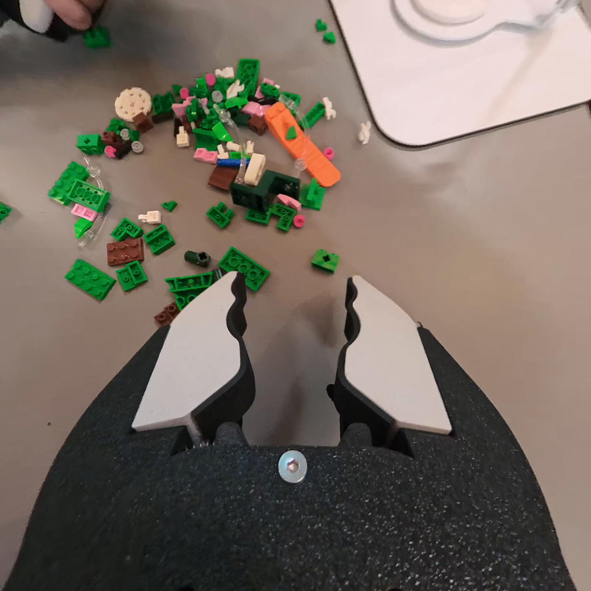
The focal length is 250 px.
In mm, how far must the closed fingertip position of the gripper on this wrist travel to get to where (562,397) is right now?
169

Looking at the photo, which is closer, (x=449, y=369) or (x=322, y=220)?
(x=449, y=369)

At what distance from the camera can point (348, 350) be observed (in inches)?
3.17

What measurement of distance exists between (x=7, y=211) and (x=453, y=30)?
35.3cm

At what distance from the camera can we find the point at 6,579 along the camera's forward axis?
14.1 centimetres

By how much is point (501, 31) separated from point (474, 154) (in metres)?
0.10

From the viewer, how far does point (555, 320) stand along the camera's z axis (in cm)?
15.1

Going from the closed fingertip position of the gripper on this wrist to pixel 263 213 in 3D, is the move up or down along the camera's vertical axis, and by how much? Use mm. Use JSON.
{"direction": "up", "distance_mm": 46}

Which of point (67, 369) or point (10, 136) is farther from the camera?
point (10, 136)

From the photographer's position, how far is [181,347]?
0.08 m

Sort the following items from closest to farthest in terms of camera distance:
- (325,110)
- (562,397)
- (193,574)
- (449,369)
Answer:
(193,574)
(449,369)
(562,397)
(325,110)

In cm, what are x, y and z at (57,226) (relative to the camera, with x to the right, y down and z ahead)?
(-17.3, -5.1, 18.1)

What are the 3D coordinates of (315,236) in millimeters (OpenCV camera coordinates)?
(14, -41, 170)

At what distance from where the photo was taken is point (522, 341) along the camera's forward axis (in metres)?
0.15

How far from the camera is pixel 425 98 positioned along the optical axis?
0.18 meters

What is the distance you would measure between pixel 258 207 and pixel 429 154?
0.415ft

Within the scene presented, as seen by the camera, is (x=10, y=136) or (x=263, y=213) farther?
(x=10, y=136)

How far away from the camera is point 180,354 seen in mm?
79

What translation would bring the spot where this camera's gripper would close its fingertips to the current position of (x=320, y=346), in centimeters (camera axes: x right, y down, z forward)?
(1.5, 4.2, 1.3)

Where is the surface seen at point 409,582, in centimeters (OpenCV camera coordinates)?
(1.7, 4.3, 3.7)

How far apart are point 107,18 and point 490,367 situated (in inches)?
15.79

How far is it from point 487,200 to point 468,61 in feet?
0.36

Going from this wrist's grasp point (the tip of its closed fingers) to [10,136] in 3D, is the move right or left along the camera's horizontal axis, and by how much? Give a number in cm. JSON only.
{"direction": "left", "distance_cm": 22.7}

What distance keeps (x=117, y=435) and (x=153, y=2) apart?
13.21 inches

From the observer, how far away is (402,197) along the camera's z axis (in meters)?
0.17

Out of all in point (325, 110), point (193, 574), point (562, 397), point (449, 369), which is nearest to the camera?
point (193, 574)

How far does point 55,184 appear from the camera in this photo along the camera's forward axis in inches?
7.16
